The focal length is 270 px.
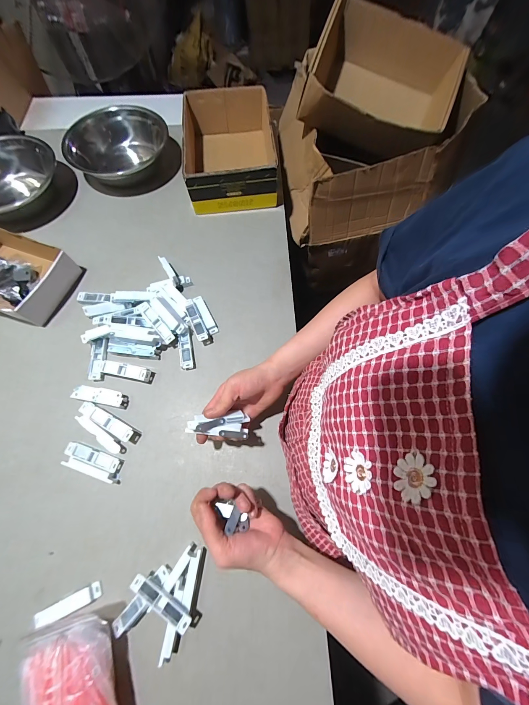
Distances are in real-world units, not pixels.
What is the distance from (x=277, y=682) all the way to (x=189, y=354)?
506 mm

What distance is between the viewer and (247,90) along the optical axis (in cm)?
68.8

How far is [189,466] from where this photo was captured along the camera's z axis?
0.468 m

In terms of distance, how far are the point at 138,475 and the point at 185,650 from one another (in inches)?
9.74

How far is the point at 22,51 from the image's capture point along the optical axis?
0.904m

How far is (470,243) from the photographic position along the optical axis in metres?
0.198

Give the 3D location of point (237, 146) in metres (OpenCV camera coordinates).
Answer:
(-0.078, -0.601, 0.802)

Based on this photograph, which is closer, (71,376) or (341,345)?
(341,345)

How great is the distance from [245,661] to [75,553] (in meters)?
0.297

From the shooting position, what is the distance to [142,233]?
64.4 centimetres

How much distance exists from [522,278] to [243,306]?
18.84 inches

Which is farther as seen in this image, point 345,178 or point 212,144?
point 212,144

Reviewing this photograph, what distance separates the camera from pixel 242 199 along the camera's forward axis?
0.639 metres

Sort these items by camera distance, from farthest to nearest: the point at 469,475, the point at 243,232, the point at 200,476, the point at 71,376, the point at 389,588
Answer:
1. the point at 243,232
2. the point at 71,376
3. the point at 200,476
4. the point at 389,588
5. the point at 469,475

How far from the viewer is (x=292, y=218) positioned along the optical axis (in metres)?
0.736

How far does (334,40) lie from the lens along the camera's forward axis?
2.108 ft

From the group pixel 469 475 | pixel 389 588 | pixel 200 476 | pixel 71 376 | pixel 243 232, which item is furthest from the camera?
pixel 243 232

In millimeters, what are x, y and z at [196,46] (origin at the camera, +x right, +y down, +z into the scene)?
(-454, -2052, 1839)

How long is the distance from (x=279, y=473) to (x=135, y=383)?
0.314 meters

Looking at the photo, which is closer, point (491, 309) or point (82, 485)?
point (491, 309)

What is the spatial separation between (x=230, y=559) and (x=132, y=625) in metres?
0.221

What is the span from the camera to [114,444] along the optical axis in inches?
18.78

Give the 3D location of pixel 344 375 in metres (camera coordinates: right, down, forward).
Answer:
(0.068, 0.019, 0.233)
